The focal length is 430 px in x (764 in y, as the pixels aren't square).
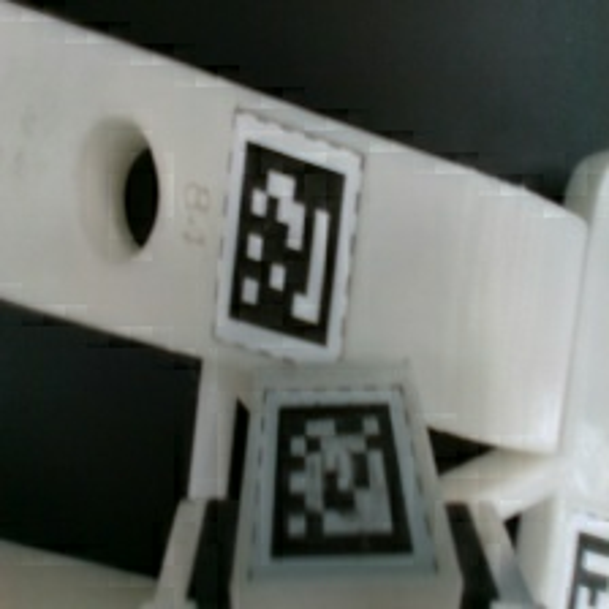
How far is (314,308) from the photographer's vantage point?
3.43 inches

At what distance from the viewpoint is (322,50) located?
11.2 cm

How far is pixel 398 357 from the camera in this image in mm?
89

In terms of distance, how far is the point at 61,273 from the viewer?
8.3cm

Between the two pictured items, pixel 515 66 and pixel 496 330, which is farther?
pixel 515 66

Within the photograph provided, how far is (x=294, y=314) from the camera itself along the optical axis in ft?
0.285

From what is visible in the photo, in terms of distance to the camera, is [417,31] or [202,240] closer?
[202,240]

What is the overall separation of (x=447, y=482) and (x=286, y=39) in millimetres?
75

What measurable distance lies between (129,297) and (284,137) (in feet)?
0.115

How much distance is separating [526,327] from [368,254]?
3.7cm

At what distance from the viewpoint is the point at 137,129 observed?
87 mm

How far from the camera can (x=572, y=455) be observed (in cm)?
10.1

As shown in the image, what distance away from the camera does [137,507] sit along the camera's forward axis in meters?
0.113

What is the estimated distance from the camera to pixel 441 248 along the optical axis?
8.9 cm

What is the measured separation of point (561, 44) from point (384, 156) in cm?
6.6

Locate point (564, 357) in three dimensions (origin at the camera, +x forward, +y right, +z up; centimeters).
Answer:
(9.8, 5.8, -0.7)

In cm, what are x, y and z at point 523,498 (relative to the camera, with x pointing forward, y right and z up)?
(10.1, 5.0, -2.6)

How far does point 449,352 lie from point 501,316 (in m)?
0.013

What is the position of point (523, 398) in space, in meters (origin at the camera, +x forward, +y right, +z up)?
(0.096, 0.048, -0.012)

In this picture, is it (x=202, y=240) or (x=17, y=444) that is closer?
(x=202, y=240)

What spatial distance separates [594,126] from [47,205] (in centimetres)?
13.5
